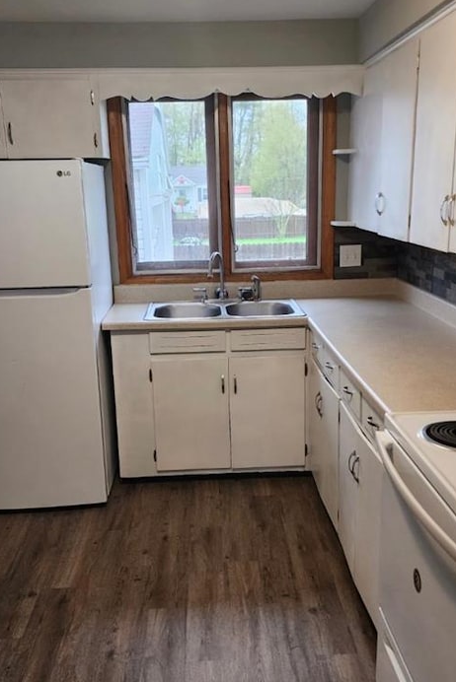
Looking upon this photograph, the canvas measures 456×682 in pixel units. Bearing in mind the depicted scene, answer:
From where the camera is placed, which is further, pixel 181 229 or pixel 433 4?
pixel 181 229

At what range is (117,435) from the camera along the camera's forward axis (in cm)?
325

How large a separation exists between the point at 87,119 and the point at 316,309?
60.9 inches

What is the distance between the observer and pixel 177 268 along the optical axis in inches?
141

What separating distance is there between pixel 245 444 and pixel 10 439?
119 cm

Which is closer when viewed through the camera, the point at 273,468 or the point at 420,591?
the point at 420,591

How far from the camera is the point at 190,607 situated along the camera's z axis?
2327mm

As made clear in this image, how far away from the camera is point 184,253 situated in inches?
141

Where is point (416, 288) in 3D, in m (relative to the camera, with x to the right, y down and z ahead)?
(1.00, -0.28, 3.28)

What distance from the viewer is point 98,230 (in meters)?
3.11

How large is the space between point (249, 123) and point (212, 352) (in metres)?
1.33

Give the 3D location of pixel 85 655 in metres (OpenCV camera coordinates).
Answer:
(-0.50, 1.10, 2.10)

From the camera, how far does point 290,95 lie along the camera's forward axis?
3.30 m

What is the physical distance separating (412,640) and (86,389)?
1.87 meters

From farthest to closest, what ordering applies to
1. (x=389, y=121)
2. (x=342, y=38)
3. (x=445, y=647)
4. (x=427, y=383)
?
(x=342, y=38) > (x=389, y=121) > (x=427, y=383) > (x=445, y=647)

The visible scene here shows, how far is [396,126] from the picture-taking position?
267 centimetres

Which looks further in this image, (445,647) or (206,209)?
(206,209)

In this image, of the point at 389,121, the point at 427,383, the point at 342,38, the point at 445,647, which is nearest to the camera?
the point at 445,647

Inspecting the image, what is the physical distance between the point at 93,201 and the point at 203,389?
43.1 inches

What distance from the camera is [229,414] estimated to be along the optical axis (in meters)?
3.18

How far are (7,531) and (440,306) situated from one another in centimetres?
233

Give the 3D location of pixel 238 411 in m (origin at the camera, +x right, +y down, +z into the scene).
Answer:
(0.05, 0.37, 3.18)

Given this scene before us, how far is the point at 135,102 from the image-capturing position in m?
3.36
